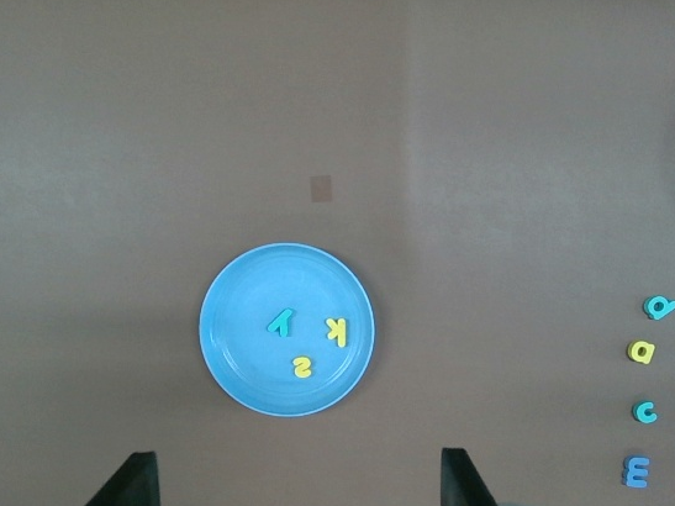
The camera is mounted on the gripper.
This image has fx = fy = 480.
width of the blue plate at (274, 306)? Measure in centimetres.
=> Around 20.0 cm across.
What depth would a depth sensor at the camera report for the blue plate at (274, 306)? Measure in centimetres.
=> Close to 55.9 cm.
